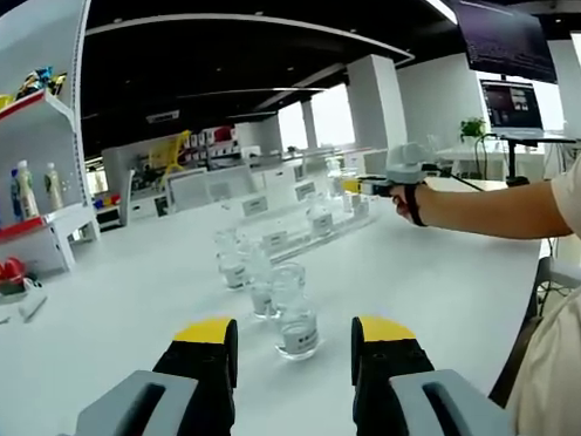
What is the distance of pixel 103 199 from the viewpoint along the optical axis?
84.61 inches

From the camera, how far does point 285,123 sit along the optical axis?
557.8cm

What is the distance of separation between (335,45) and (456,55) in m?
2.522

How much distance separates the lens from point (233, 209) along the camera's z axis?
1.510 ft

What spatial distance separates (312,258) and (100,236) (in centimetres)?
92.7

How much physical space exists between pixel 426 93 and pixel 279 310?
18.347 ft

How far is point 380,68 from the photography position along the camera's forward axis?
380.1 cm

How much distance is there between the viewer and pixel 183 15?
6.076 feet

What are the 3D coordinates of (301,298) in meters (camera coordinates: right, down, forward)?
(0.010, 0.072, 0.213)

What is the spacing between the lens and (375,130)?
4.226 meters

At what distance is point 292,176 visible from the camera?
2.777 metres

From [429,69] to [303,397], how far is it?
5.720 m

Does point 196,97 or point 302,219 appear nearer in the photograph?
point 302,219

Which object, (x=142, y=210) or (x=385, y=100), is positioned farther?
(x=385, y=100)

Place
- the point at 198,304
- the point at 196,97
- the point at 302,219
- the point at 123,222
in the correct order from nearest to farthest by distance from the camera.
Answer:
the point at 198,304 < the point at 302,219 < the point at 123,222 < the point at 196,97

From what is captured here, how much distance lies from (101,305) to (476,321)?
0.559m

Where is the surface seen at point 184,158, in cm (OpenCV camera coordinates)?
(-245.3, -133.0, 523.7)

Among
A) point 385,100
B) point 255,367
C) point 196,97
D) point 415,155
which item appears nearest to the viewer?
point 255,367

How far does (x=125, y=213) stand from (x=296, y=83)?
4.899 metres

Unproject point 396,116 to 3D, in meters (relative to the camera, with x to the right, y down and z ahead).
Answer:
(2.022, -1.894, 4.119)

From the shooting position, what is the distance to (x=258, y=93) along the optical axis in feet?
16.913

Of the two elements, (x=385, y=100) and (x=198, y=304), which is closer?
(x=198, y=304)

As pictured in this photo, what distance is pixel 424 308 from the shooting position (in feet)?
0.797
